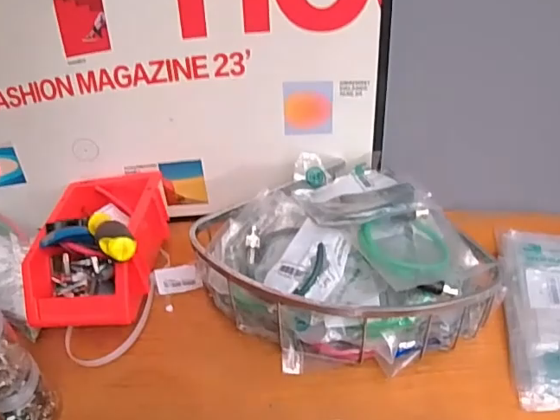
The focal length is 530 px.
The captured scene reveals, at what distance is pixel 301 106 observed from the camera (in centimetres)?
56.1

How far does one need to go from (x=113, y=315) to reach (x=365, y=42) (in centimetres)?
35.9

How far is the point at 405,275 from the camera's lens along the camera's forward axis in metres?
0.435

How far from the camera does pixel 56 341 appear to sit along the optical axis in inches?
20.72

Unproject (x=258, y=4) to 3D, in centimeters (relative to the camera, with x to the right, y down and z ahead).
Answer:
(-2.3, -20.0, 48.7)

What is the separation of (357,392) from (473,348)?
0.128 m

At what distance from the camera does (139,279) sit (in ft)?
1.711

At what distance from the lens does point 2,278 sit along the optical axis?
53.4 centimetres

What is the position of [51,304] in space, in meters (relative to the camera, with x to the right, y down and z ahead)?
(-0.234, 0.087, 0.502)

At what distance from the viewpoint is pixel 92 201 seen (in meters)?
0.615

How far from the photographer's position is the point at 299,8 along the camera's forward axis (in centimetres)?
49.0

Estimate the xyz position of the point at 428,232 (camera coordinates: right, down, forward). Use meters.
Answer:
(0.145, 0.019, 0.507)

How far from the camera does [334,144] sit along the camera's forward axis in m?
0.589

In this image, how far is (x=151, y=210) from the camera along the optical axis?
567 mm
